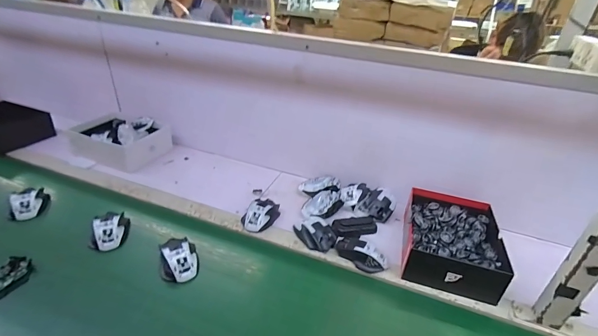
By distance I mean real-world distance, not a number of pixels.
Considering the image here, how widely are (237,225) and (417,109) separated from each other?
73.0 centimetres

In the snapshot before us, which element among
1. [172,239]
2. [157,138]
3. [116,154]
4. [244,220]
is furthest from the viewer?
[157,138]

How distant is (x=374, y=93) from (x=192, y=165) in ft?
2.182

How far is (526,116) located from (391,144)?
410 mm

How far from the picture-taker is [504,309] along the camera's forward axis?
0.617 metres

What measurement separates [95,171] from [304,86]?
718 mm

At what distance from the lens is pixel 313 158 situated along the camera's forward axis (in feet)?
4.003

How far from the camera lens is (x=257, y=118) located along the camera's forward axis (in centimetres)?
115.2

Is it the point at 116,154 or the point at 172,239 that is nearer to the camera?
the point at 172,239

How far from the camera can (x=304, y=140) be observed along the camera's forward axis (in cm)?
120.0

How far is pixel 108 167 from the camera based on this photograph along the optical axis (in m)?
0.948

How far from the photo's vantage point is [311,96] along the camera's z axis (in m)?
1.154

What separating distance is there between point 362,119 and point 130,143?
775 millimetres

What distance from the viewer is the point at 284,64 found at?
1091 mm

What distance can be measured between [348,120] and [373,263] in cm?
63.2

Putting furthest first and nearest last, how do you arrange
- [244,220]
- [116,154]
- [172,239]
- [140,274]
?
[116,154]
[244,220]
[172,239]
[140,274]

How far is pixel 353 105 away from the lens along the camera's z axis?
3.805 ft

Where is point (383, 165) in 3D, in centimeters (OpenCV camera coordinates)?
(31.6, -0.9, 119.5)

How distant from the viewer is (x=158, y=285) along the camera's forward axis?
63.5 centimetres

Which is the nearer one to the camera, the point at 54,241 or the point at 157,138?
the point at 54,241

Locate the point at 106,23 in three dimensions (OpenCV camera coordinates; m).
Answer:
(-0.613, -0.460, 1.020)

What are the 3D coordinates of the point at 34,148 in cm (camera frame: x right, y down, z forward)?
(-80.4, -5.9, 97.8)

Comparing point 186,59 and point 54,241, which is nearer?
point 54,241
